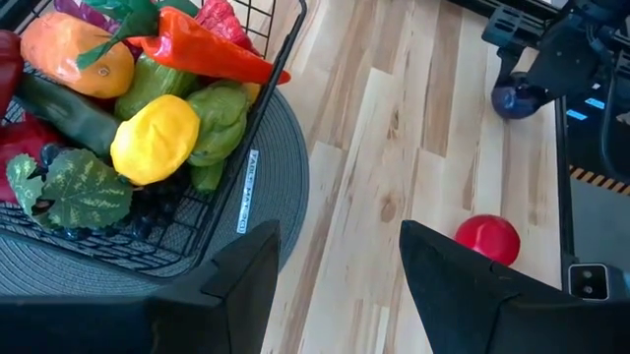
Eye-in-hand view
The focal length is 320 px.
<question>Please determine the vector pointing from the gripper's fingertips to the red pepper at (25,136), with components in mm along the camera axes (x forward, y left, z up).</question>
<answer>(127, 229, 52)</answer>
